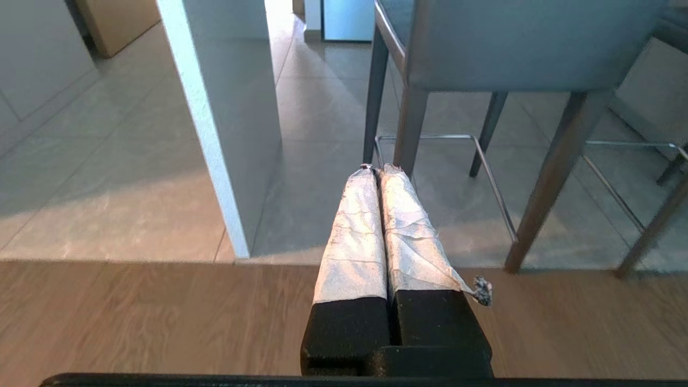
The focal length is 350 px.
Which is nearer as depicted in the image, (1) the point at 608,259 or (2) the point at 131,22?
(1) the point at 608,259

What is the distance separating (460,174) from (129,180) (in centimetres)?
115.1

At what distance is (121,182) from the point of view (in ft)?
3.884

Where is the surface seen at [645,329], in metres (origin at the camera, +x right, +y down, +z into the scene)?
(0.723, 0.318, 0.831)

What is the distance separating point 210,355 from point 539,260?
0.884 metres

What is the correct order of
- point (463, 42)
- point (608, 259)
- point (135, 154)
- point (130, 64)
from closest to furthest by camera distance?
1. point (463, 42)
2. point (608, 259)
3. point (135, 154)
4. point (130, 64)

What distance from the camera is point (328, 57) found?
6.550 feet

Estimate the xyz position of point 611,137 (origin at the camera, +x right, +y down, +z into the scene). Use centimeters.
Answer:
(113.1, -25.4, 146.7)

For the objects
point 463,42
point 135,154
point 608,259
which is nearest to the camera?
point 463,42

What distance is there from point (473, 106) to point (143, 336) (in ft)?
5.040

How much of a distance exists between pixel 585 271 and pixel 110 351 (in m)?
1.202

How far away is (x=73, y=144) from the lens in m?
1.338

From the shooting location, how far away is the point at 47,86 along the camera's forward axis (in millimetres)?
1459

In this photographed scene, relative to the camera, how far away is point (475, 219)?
3.570ft

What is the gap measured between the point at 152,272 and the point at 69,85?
1.222 m

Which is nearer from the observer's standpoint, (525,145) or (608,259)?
(608,259)

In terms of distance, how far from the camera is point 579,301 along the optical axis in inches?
34.80

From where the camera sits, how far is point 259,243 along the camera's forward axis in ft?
3.291

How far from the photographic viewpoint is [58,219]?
1.052m

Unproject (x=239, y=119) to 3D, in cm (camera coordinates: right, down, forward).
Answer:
(-24.9, -18.7, 83.3)

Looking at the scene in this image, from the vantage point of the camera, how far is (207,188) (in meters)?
1.176

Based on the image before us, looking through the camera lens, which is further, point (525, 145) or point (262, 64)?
point (525, 145)

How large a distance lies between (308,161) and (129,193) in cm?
60.4
